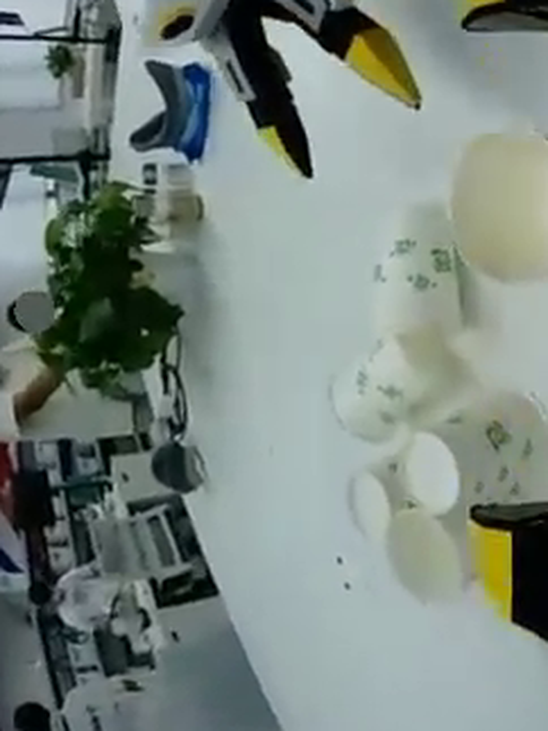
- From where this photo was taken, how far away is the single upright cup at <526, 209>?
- 18.9 cm.
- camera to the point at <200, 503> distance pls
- 110.5 cm.
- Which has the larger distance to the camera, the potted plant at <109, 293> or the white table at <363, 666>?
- The potted plant.
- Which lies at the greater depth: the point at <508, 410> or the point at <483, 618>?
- The point at <483, 618>.
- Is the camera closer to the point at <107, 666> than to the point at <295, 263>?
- No.
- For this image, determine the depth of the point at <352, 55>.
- 21.4 cm.
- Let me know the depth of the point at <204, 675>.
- 92.5 cm.
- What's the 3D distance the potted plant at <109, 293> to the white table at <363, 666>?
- 67.9 cm.
